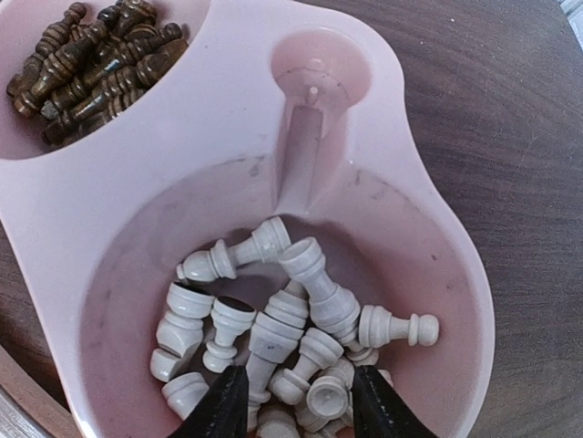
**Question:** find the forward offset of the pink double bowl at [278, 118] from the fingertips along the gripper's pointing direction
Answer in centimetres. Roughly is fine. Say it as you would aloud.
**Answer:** three centimetres

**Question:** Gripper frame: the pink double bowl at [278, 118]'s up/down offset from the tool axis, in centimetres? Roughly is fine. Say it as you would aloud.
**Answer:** up by eight centimetres

